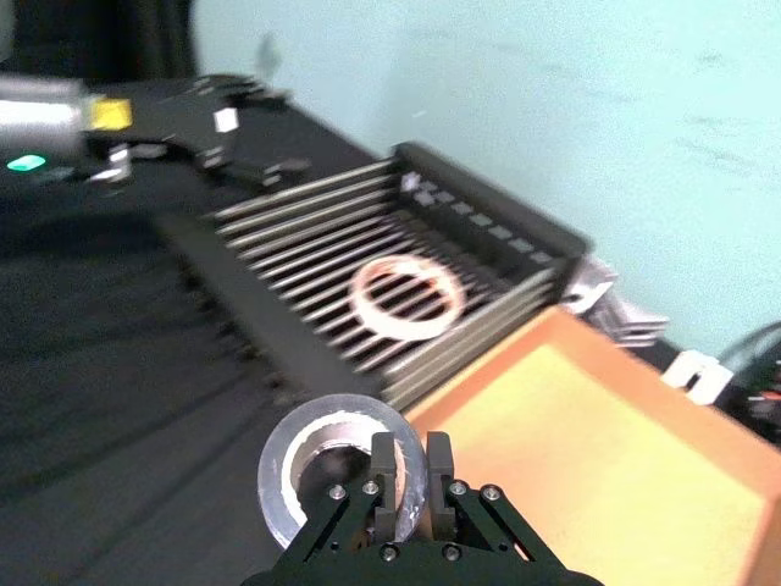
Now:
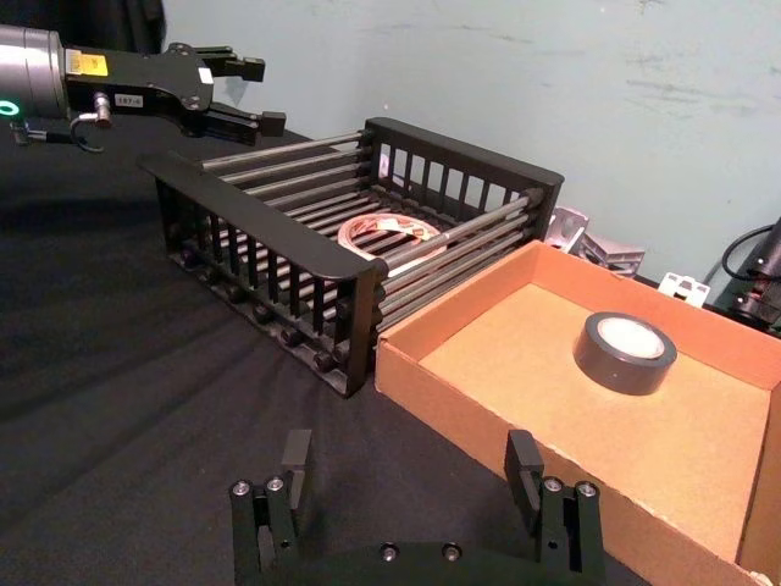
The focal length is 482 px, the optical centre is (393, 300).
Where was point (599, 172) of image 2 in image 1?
[633, 226]
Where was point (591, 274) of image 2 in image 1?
[605, 351]
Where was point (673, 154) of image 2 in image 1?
[713, 224]
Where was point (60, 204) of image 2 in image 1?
[85, 218]
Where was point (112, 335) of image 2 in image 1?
[127, 392]
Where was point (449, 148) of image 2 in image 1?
[480, 195]
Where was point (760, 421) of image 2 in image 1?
[754, 541]
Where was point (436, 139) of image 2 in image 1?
[466, 183]
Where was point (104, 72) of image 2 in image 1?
[124, 123]
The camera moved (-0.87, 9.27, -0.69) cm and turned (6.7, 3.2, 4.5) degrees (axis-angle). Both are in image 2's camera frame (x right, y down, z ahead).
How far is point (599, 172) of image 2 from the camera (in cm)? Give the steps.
In image 1: (633, 226)
Lens distortion: small
With the camera's turn undone = (633, 226) rotated by (-6.7, -3.2, -4.5) degrees = (593, 267)
Shift in y = 267 - 172 = 95 px
Pixels from centre = 267 - 300 = -33 px
Depth = (focal length * move down - pixels from centre * move ahead) / shift = (482 * 9.27 - (-33) * (-0.69)) / 95 = (4468.14 - 22.77) / 95 = 4445.37 / 95 = 46.8 cm
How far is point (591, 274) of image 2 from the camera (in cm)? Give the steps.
In image 1: (605, 351)
Lens distortion: small
With the camera's turn undone = (605, 351) rotated by (-6.7, -3.2, -4.5) degrees = (582, 391)
Shift in y = 391 - 274 = 117 px
Pixels from centre = 391 - 300 = 91 px
Depth = (focal length * move down - pixels from centre * move ahead) / shift = (482 * 9.27 - 91 * (-0.69)) / 117 = (4468.14 - (-62.79)) / 117 = 4530.93 / 117 = 38.7 cm
